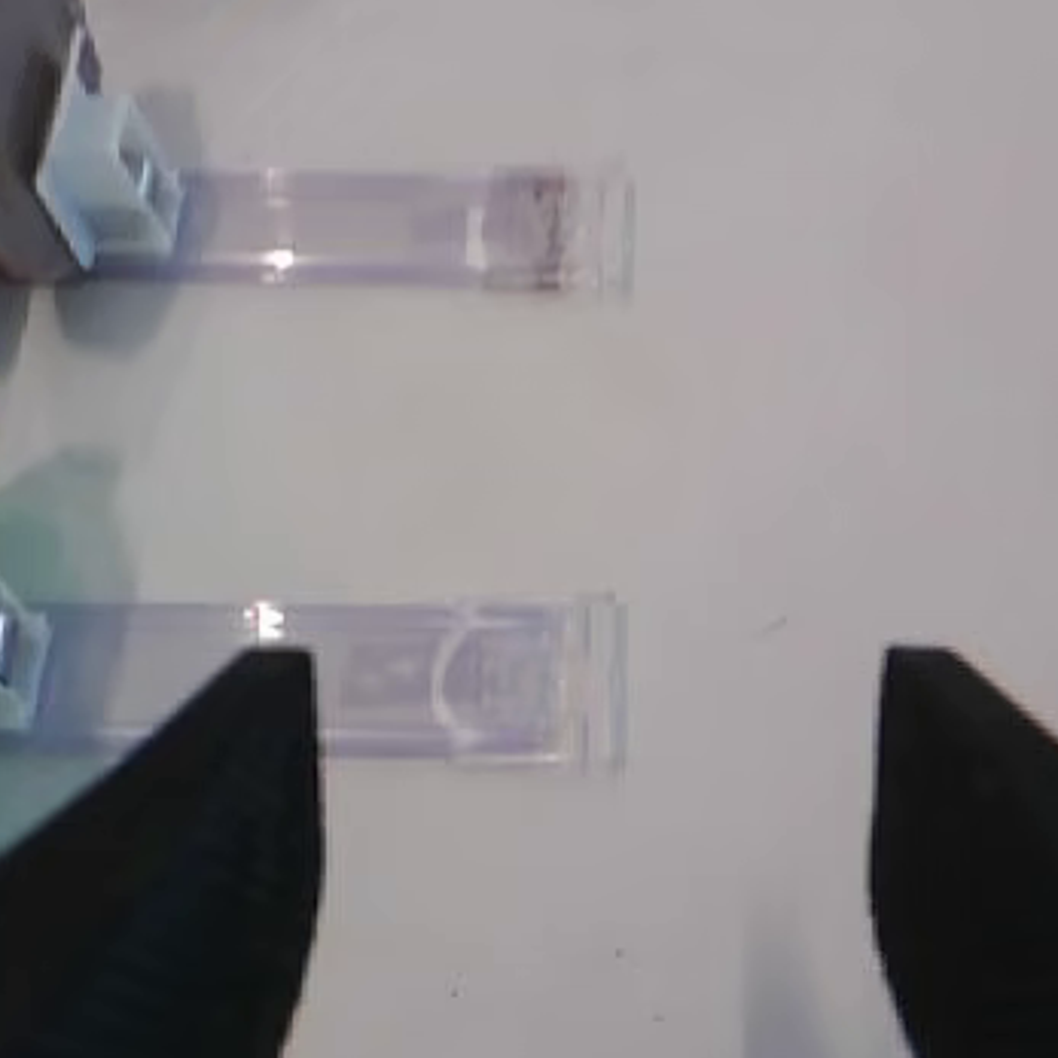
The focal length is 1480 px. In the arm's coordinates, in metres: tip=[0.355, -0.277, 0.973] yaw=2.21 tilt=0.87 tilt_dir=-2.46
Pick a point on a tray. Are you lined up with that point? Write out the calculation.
Tray: pixel (187, 440)
Going straight down, the gripper lands at: (628, 1032)
Offset right in the image ≈ -0.106 m
Offset up in the image ≈ 0.134 m
Image right, in the arm's axes = (cos(yaw), sin(yaw)) = (cos(2.21), sin(2.21)) = (-0.597, 0.803)
Image up, in the arm's axes = (-sin(yaw), cos(yaw)) = (-0.803, -0.597)
Move = offset right * image right + offset up * image up = -0.106 * (-0.597, 0.803) + 0.134 * (-0.803, -0.597) = (-0.044, -0.165) m
Target = tip + move = (0.355, -0.277) + (-0.044, -0.165) = (0.311, -0.442) m
Length of the move = sqrt((-0.044)^2 + (-0.165)^2) = 0.171 m
Lined up (within 0.02 m)? 0.171 >= 0.02, so no
